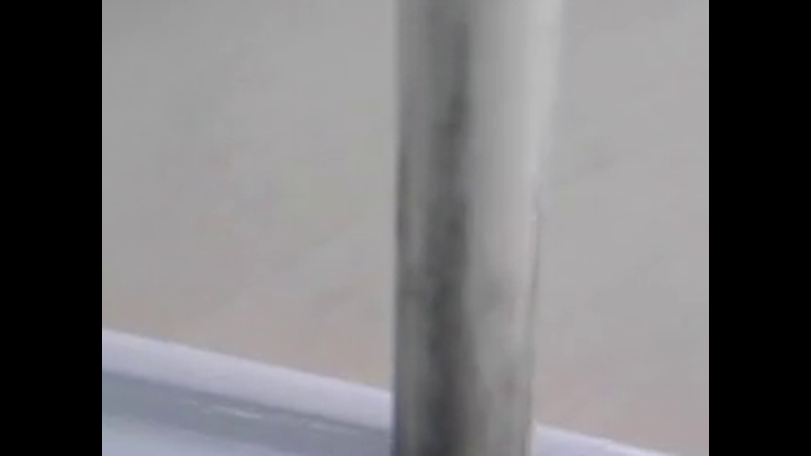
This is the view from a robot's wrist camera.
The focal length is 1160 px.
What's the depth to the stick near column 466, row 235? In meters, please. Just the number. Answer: 0.095
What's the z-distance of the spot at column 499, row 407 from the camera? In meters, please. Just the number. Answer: 0.101
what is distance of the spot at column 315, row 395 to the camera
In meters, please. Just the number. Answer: 0.209
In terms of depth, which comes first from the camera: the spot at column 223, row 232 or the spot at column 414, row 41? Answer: spot at column 414, row 41
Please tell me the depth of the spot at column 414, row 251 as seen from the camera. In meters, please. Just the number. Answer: 0.098
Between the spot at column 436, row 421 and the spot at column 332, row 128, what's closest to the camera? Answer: spot at column 436, row 421
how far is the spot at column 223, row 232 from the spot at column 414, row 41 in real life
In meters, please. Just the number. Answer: 0.127
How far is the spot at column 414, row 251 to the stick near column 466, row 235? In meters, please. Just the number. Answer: 0.005
